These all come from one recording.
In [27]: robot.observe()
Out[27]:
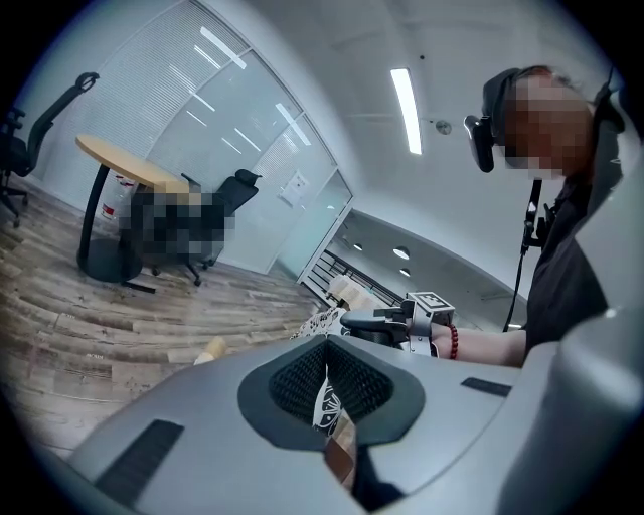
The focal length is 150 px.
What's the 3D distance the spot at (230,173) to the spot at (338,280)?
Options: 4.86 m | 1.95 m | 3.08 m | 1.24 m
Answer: 1.95 m
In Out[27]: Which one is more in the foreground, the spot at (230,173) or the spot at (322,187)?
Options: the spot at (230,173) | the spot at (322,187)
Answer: the spot at (230,173)
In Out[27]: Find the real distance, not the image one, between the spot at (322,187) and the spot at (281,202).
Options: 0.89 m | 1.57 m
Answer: 0.89 m
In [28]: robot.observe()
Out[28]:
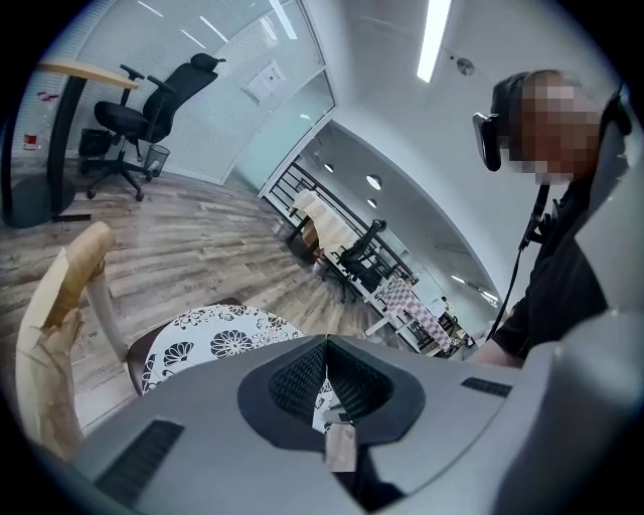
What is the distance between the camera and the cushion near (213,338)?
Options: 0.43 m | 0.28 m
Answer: 0.28 m
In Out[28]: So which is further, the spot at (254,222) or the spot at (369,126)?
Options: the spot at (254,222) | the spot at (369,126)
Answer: the spot at (369,126)
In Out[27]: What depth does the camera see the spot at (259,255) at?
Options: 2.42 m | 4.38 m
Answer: 2.42 m
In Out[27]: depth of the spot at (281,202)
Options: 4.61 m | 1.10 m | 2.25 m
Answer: 2.25 m
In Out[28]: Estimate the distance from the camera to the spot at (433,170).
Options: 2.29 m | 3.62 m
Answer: 2.29 m
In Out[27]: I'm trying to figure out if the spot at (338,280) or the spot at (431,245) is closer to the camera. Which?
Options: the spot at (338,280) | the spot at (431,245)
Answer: the spot at (338,280)
